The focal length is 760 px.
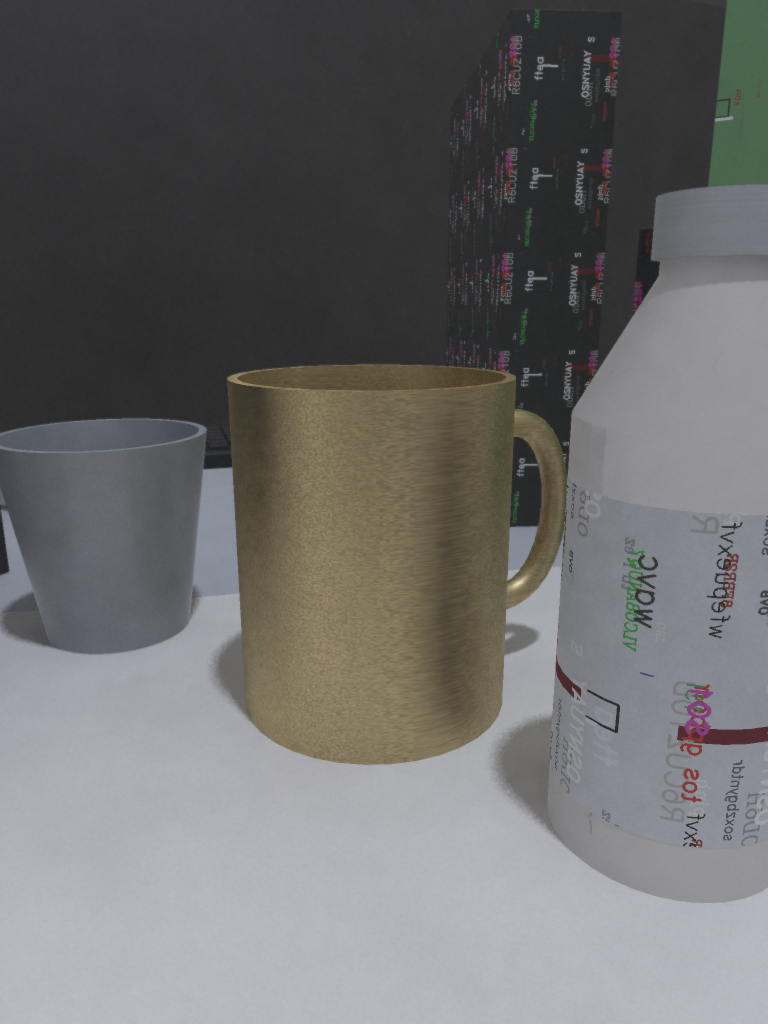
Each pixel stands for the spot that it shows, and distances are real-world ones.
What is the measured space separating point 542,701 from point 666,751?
0.10m

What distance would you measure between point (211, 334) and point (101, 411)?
6.69 inches

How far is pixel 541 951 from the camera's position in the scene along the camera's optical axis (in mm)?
163

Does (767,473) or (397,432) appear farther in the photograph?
(397,432)

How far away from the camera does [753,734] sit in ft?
0.54

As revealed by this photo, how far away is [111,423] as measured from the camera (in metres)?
0.34

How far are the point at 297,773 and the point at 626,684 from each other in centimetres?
10.4

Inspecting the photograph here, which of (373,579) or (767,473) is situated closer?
(767,473)

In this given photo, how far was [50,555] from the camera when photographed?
0.29 m

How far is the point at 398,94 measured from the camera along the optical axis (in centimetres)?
101.6

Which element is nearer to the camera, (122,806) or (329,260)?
(122,806)

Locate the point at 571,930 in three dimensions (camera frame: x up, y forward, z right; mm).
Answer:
(-92, 168, 41)

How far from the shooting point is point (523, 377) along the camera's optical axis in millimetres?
446

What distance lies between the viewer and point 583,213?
0.42 m

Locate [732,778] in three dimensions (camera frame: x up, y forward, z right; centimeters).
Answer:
(-5.8, 16.7, 7.6)

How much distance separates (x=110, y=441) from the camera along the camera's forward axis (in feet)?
1.13

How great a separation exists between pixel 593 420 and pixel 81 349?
884 millimetres
